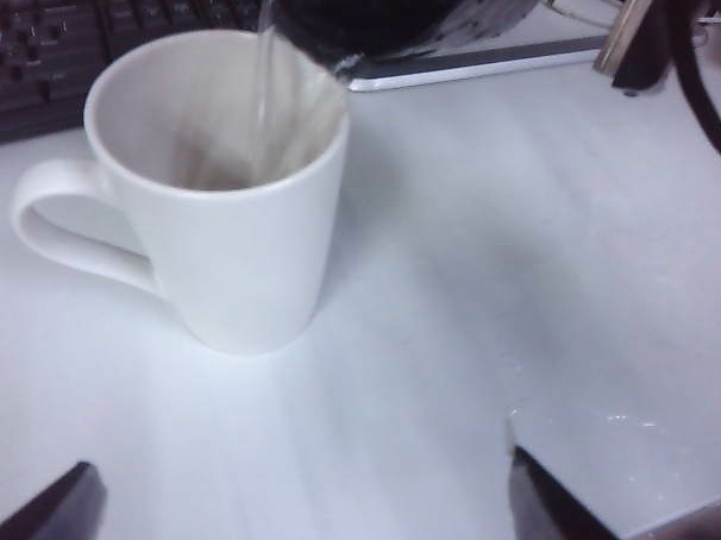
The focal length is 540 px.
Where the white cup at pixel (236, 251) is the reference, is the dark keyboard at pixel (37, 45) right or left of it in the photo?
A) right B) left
B
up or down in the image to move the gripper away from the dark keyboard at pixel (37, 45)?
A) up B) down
B
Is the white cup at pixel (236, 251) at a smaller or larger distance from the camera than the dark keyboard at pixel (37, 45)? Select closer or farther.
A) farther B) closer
B
